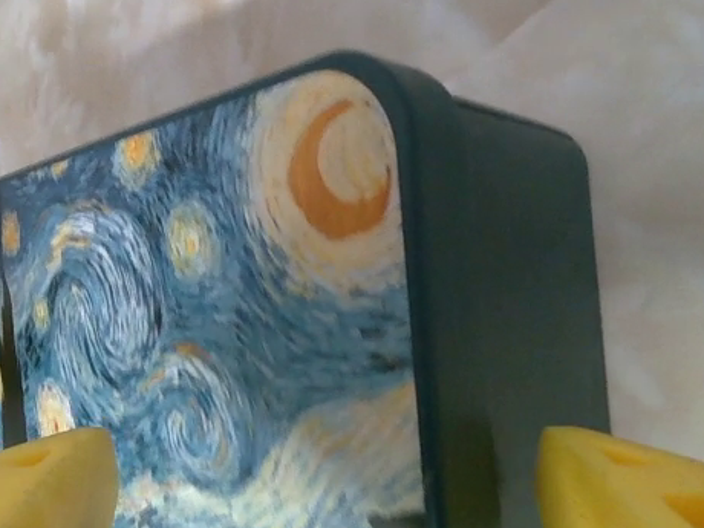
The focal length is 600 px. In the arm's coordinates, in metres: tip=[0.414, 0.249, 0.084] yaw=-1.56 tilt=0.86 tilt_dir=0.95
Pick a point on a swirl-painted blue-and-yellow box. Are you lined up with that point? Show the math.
Swirl-painted blue-and-yellow box: pixel (314, 288)
Going straight down, the gripper lands at: (327, 457)
Offset right in the picture ~ -0.001 m
Offset up in the picture ~ 0.026 m
Picture right, in the arm's axes = (cos(yaw), sin(yaw)) = (cos(-1.56), sin(-1.56)) = (0.011, -1.000)
Picture up, in the arm's axes = (-sin(yaw), cos(yaw)) = (1.000, 0.011)
Move = offset right * picture right + offset up * picture up = -0.001 * (0.011, -1.000) + 0.026 * (1.000, 0.011) = (0.026, 0.001) m
New position = tip + move = (0.414, 0.249) + (0.026, 0.001) = (0.440, 0.250) m
Distance to move = sqrt(0.026**2 + 0.001**2) = 0.026 m
Lined up (within 0.02 m)? 0.026 >= 0.02, so no
